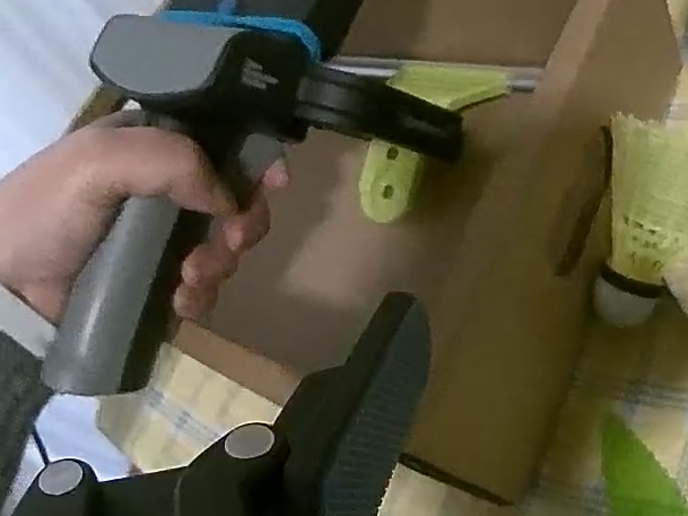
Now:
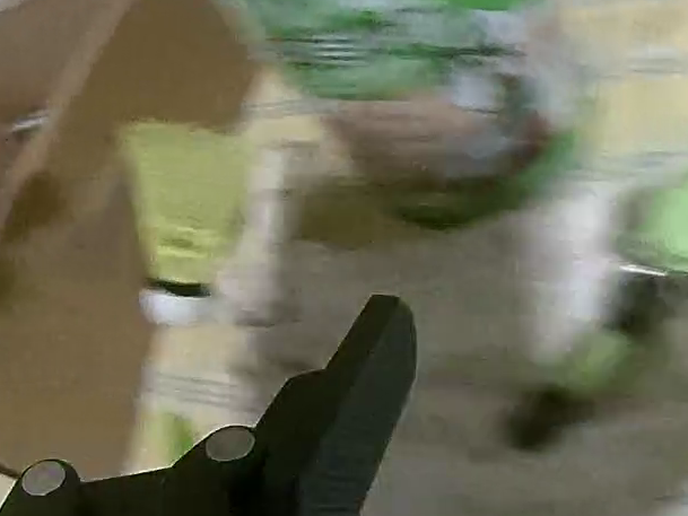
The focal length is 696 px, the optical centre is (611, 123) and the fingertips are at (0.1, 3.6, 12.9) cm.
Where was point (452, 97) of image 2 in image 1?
out of view
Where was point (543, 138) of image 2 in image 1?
out of view
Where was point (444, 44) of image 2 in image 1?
out of view
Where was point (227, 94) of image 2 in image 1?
[667, 90]
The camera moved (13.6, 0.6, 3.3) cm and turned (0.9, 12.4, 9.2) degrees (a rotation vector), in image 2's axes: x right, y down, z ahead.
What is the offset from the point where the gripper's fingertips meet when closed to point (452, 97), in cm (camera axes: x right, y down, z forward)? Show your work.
In image 1: out of view, so can't triangulate
Depth by eye ≈ 20.4 cm
Right of the camera = (x − centre x) × depth / focal length = (452 − 611) × 20.4 / 696 = -4.7 cm
Down from the camera = (y − centre y) × depth / focal length = (97 − 123) × 20.4 / 696 = -0.8 cm
Offset = (right, down, depth) − fingertips = (-4.7, -0.8, 20.4) − (0.1, 3.6, 12.9) = (-4.8, -4.4, 7.5) cm
Between the fingers? no
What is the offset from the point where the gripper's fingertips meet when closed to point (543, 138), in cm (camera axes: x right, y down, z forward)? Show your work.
In image 1: out of view, so can't triangulate
Depth by eye ≈ 24.1 cm
Right of the camera = (x − centre x) × depth / focal length = (543 − 611) × 24.1 / 696 = -2.4 cm
Down from the camera = (y − centre y) × depth / focal length = (138 − 123) × 24.1 / 696 = 0.5 cm
Offset = (right, down, depth) − fingertips = (-2.4, 0.5, 24.1) − (0.1, 3.6, 12.9) = (-2.5, -3.1, 11.2) cm
Between the fingers? no
